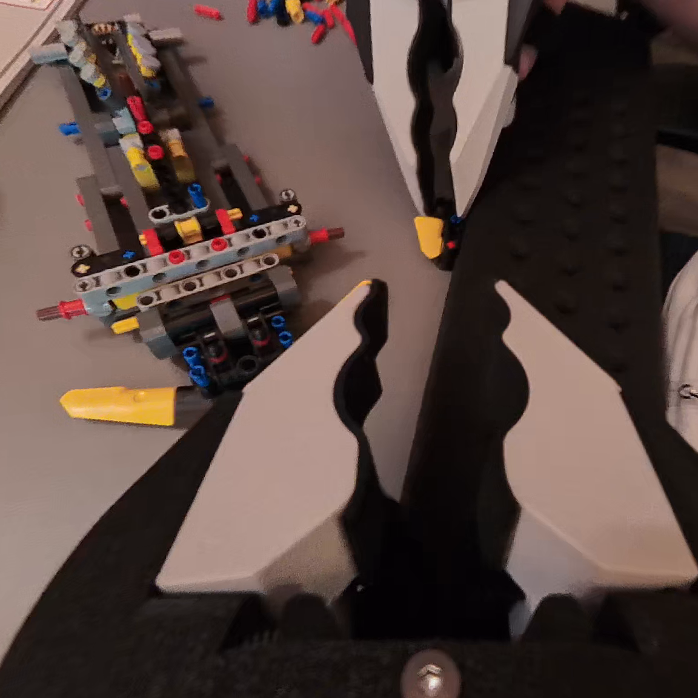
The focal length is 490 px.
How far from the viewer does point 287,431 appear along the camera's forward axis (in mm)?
89

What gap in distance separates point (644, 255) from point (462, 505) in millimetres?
149

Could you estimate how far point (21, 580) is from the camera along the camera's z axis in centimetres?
17.8

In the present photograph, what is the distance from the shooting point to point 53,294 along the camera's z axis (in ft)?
0.751

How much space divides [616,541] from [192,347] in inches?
6.34

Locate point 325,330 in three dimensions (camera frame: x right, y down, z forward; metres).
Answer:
(-0.004, -0.004, 0.116)

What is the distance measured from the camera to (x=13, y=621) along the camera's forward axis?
17.3cm

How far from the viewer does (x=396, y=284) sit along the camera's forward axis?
230 mm

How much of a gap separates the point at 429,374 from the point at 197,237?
0.111 metres

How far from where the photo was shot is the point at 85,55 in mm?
241

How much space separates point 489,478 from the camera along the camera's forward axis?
0.166 m

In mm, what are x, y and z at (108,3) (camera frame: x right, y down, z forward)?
(-140, -208, 326)

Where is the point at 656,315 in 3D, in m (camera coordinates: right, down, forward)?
(0.137, -0.014, 0.196)

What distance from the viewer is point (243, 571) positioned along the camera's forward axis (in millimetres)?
68

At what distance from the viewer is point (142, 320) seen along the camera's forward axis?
0.623ft
